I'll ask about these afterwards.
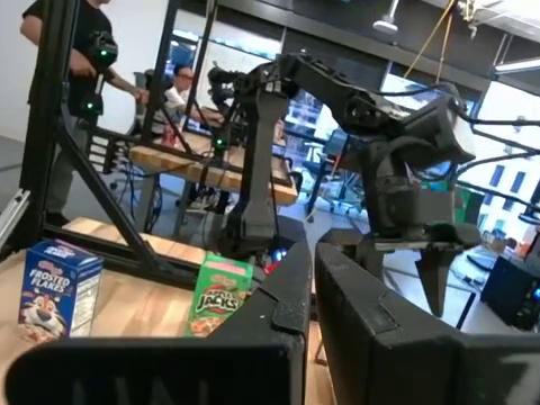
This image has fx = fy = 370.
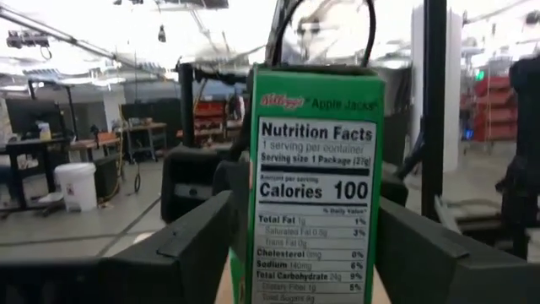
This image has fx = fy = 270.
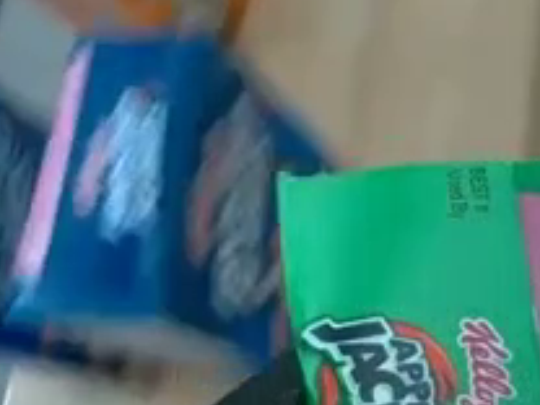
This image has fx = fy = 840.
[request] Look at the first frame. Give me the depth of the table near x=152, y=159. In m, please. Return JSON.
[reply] {"answer_m": 1.665}
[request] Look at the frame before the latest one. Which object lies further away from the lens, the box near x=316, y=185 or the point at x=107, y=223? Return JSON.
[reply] {"answer": "point at x=107, y=223"}
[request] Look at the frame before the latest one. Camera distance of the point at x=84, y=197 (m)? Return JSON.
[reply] {"answer_m": 3.633}
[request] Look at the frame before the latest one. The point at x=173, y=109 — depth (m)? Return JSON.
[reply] {"answer_m": 5.331}
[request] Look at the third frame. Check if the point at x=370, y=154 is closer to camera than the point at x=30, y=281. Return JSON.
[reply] {"answer": false}
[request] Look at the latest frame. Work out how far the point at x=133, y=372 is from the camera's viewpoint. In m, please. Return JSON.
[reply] {"answer_m": 0.301}
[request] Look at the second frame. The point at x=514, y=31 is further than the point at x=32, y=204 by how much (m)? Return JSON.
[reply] {"answer_m": 0.793}
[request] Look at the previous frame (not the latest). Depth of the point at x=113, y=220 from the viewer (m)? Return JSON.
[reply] {"answer_m": 3.236}
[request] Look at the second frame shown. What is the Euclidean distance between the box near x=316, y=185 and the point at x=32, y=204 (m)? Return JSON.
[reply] {"answer_m": 4.842}
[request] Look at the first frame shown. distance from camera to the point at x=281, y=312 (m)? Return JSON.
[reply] {"answer_m": 0.065}
